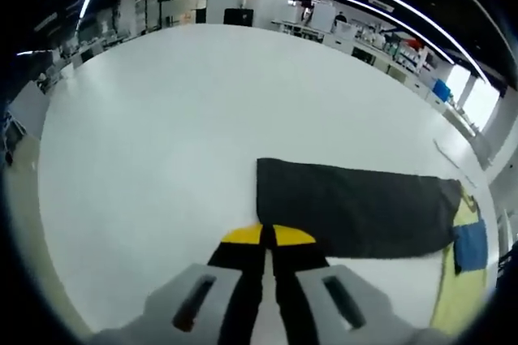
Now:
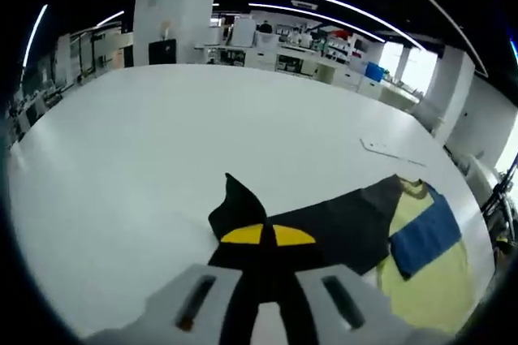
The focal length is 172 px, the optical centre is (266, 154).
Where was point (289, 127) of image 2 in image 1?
[382, 107]
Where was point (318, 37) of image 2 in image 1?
[391, 41]
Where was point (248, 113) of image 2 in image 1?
[346, 83]
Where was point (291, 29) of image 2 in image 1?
[365, 27]
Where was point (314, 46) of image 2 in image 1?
[386, 49]
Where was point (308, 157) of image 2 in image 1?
[400, 136]
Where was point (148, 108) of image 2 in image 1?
[242, 52]
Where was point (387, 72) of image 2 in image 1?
[451, 96]
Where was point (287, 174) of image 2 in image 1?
[388, 142]
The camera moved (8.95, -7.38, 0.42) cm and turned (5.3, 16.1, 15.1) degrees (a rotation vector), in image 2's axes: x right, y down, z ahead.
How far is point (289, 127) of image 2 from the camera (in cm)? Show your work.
Match in image 1: (382, 107)
Lens distortion: too large to triangulate
Estimated depth ~ 40.6 cm
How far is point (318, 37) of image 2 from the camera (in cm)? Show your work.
Match in image 1: (391, 41)
Lens distortion: too large to triangulate
Estimated depth ~ 479.2 cm
